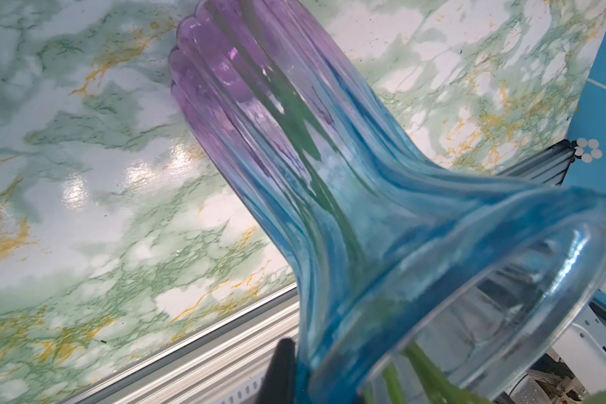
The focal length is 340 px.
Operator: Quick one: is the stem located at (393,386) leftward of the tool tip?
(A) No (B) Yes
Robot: A
